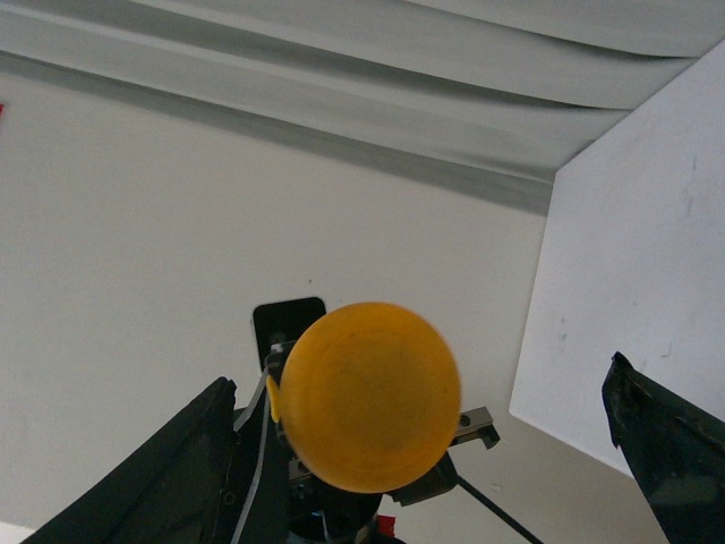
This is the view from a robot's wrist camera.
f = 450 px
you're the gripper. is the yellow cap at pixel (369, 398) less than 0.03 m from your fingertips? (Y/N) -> Y.
